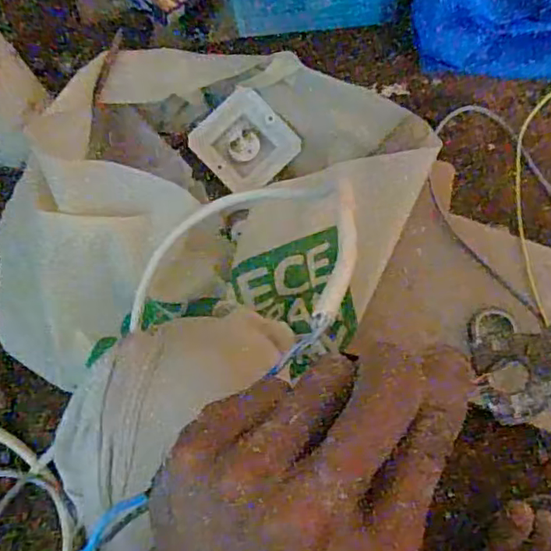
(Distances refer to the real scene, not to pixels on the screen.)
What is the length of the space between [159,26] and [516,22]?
37.9 cm

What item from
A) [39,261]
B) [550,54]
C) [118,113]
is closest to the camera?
[39,261]

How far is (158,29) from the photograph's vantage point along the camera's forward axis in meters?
0.584

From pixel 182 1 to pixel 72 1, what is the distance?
10.9 cm

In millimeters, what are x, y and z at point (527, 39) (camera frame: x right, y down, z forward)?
(273, -256, 644)

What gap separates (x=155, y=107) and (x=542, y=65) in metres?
0.419

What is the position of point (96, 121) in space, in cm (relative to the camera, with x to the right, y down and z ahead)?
(-16.3, -14.0, 54.9)

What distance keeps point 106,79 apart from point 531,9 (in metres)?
0.449

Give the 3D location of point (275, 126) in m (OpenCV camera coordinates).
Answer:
(0.000, -0.150, 0.608)

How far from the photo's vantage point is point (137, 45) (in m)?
0.569

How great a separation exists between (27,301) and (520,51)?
56.4 cm

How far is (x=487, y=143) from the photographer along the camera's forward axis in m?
0.647

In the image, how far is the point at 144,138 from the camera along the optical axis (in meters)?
0.580

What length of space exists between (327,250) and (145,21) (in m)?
0.284

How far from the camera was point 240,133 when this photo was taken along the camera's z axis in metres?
0.613

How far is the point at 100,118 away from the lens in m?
0.553

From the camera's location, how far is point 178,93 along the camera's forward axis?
58.4 centimetres

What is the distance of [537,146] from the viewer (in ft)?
2.126

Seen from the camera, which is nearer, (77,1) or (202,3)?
(77,1)

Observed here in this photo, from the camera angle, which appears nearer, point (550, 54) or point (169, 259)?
point (169, 259)

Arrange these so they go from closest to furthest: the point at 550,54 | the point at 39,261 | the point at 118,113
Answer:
the point at 39,261 < the point at 118,113 < the point at 550,54

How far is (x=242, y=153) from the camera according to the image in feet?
2.030

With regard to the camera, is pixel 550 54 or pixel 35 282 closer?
pixel 35 282
